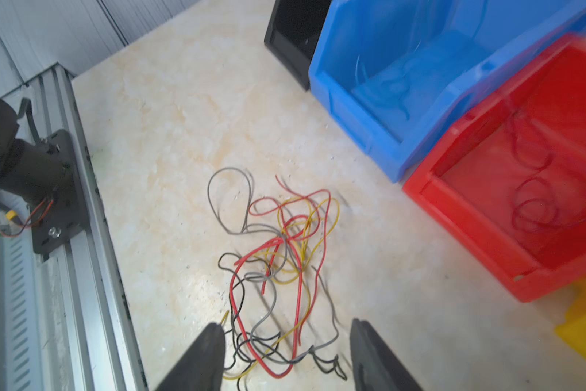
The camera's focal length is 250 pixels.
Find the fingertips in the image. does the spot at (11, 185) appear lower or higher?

The spot at (11, 185) is higher in the image.

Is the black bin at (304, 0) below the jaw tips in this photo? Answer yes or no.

No.

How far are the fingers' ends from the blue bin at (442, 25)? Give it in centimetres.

Estimated at 39.1 centimetres.

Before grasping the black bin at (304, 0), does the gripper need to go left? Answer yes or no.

No

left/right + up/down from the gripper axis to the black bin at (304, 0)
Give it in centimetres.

Move 1.8 centimetres to the right and 15.0 centimetres up.

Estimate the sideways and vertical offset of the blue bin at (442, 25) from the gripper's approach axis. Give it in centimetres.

In the gripper frame, pointing the fingers straight at the blue bin at (442, 25) calls for a shift of 19.9 centimetres to the right and 12.1 centimetres up.

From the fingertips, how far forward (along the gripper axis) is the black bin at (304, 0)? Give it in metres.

Close to 0.345 metres.

